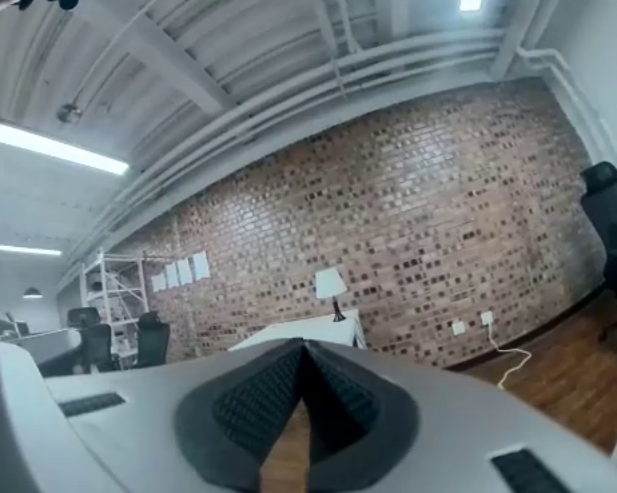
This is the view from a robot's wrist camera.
<question>distance from camera to the spot at column 202, row 174 (cm)? Format: JSON</question>
<answer>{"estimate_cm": 203}</answer>
<question>Please verify whether the lens is less than 72 centimeters from the brick wall at column 437, row 229. Format: JSON</question>
<answer>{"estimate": false}</answer>
<question>Between the spot at column 198, row 159 and the spot at column 403, row 90, which is at greater depth? Format: JSON</question>
<answer>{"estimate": "spot at column 198, row 159"}</answer>
<question>Relative to the camera, is the spot at column 187, row 346 nearer than the spot at column 307, row 254? Format: JSON</question>
<answer>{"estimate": false}</answer>
<question>What's the camera's distance to the spot at column 370, row 189 (cm)? Format: JSON</question>
<answer>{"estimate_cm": 156}</answer>
<question>Is the spot at column 381, row 206 at less than 300 centimeters from the camera? Format: JSON</question>
<answer>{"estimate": true}</answer>
<question>Distance between the spot at column 198, row 159 and the brick wall at column 437, row 229 please
[cm] Format: JSON</question>
<answer>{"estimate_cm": 227}</answer>
